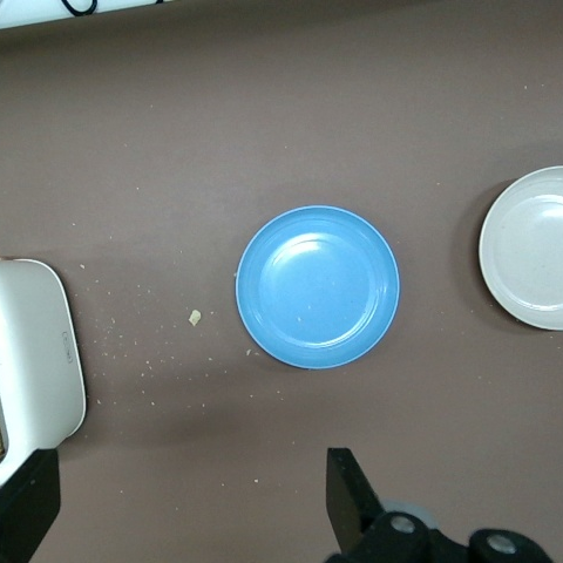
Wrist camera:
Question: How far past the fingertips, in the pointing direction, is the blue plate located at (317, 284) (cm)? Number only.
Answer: 40.8

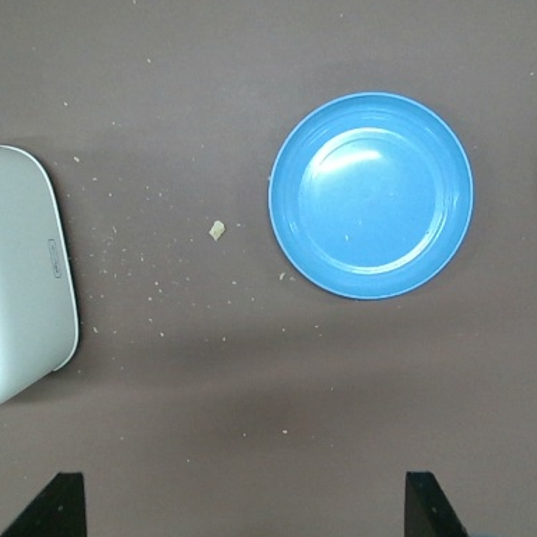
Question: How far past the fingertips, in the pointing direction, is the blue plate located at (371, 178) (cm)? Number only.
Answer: 38.7

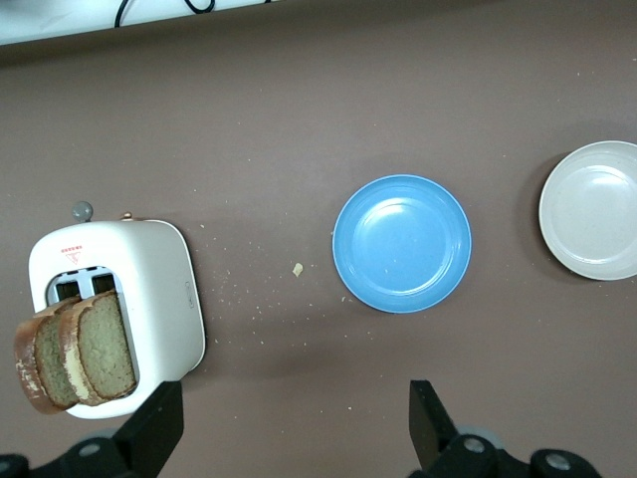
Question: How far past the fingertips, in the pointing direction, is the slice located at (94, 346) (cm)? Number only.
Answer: 21.4

